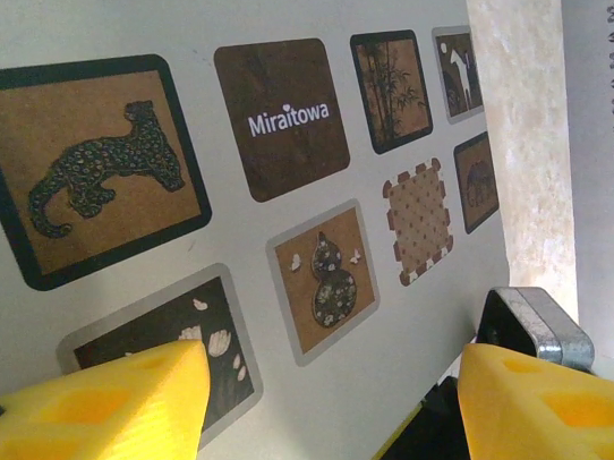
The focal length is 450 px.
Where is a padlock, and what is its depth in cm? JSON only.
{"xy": [536, 323], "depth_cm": 16.3}
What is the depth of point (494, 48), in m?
0.413
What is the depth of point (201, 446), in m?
0.101
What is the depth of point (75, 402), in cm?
6.9
